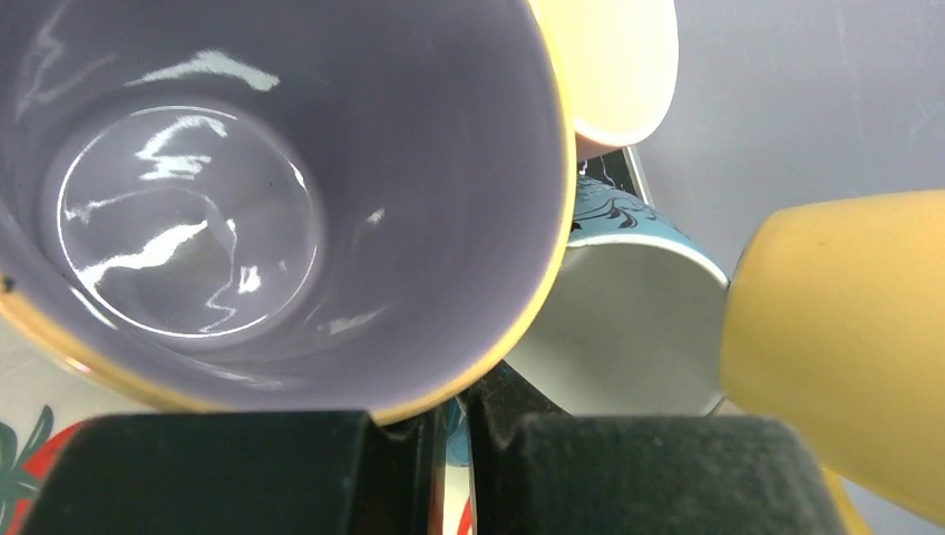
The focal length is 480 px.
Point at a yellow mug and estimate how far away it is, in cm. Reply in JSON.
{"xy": [835, 317], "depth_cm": 10.2}
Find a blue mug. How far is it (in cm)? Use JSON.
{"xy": [615, 351], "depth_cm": 17.4}
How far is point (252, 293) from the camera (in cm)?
14.8
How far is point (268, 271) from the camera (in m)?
0.150
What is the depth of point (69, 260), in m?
0.124
